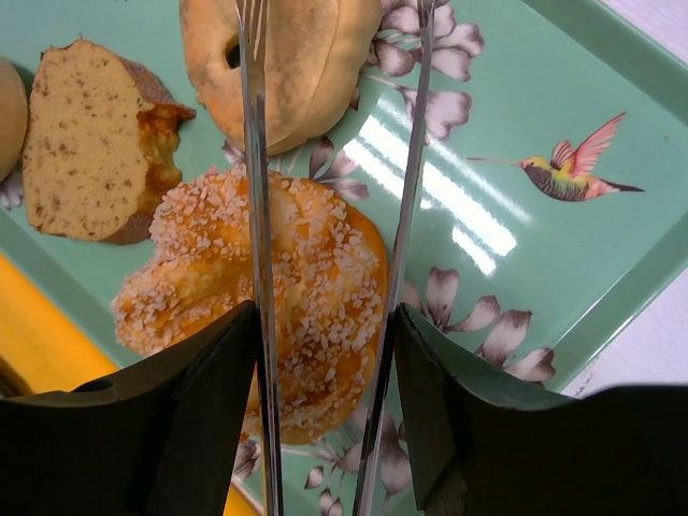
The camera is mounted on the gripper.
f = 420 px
On which side of the gripper's jaws does the mint green flowered tray located at (x=541, y=249) appear in the photo, left or right?
Answer:
right
In the frame, is the yellow placemat located at (x=44, y=348) right or left of the jaws?
Answer:
left
Would the fingertips stop short of the yellow placemat located at (x=44, y=348) with the gripper advancing 8 centimetres?
Answer:
no
In the photo, compared with the mint green flowered tray located at (x=541, y=249), is the yellow placemat located at (x=44, y=348) down or up?
Answer:
down
